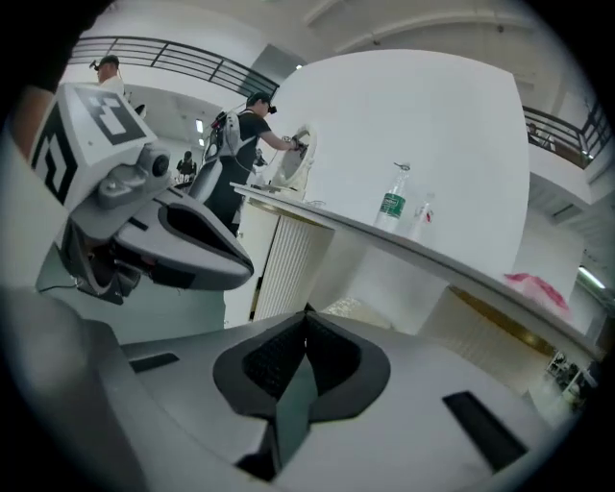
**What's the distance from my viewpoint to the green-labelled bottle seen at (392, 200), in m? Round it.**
0.50 metres.

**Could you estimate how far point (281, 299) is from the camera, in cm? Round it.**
54 centimetres.

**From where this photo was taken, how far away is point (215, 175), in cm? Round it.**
97 centimetres.

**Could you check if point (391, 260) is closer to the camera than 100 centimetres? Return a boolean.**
True

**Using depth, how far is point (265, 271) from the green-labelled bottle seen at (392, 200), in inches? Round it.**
21 inches.

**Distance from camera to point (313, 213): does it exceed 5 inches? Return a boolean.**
True

